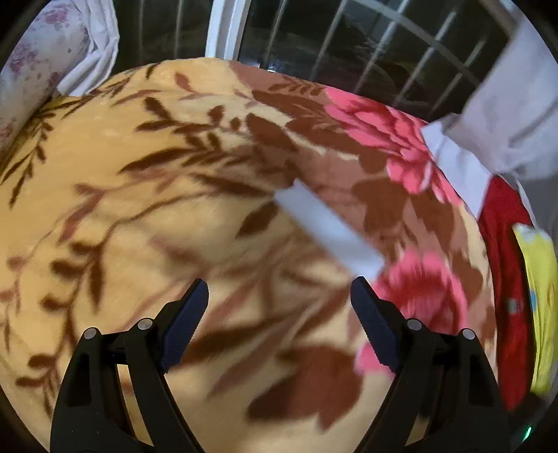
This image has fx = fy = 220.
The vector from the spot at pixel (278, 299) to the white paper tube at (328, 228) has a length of 72 millimetres.
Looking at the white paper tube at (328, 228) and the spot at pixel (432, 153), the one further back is the spot at pixel (432, 153).
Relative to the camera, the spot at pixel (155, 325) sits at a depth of 69 millimetres.
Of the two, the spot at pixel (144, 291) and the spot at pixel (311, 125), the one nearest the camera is the spot at pixel (144, 291).
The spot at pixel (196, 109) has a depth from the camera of 229 millimetres.
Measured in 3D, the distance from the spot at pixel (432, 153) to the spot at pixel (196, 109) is 408 millimetres.
